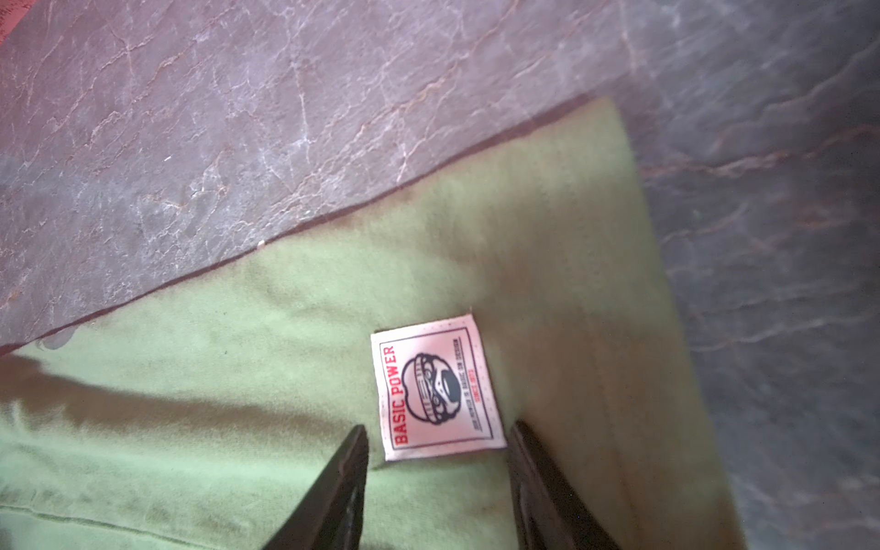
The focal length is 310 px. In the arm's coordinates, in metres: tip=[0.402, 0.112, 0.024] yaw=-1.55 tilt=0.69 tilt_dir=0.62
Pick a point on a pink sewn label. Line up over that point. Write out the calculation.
Pink sewn label: pixel (435, 388)
Spot straight below the gripper: (444, 430)
Gap right in the picture ≈ -0.004 m
Gap up in the picture ≈ 0.013 m
Picture right, in the arm's axes = (cos(yaw), sin(yaw)) = (cos(-1.55), sin(-1.55)) = (0.021, -1.000)
Picture up, in the arm's axes = (-sin(yaw), cos(yaw)) = (1.000, 0.021)
Move = gap right × picture right + gap up × picture up = -0.004 × (0.021, -1.000) + 0.013 × (1.000, 0.021) = (0.013, 0.004) m
New position = tip + move = (0.402, 0.112) + (0.013, 0.004) = (0.415, 0.116) m
Length of the move = √(0.013² + 0.004²) = 0.014 m
Lined up before moving (within 0.02 m)? 0.014 < 0.02, so yes
